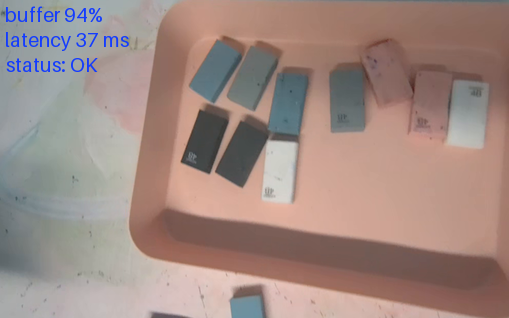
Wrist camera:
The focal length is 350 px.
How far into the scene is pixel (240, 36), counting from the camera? Approximately 31.0 cm.
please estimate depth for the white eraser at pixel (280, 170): Around 27.2 cm.
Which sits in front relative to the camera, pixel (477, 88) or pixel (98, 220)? Pixel (477, 88) is closest.
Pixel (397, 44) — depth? Its depth is about 28.3 cm.
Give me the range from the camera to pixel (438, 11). 24.8 cm or so.
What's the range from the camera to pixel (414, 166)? It's about 26.4 cm away.
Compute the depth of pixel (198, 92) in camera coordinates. The depth is 29.9 cm.
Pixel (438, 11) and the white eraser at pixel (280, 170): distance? Looks like 15.4 cm.
